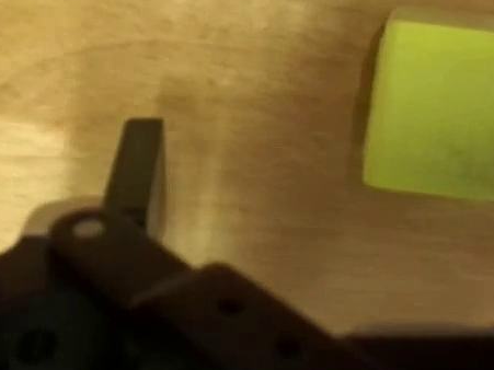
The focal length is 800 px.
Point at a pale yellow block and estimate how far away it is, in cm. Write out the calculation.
Pixel: (448, 112)
Edges: (432, 196), (462, 18)
Apparent span = sqrt((462 - 432)^2 + (196 - 18)^2) = 181 px
True span: about 3.5 cm
Distance = focal length * true span / apparent span = 800 * 3.5 / 181 = 15.5 cm
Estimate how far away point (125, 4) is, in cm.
18.3
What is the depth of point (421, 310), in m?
0.20
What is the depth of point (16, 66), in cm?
18.8
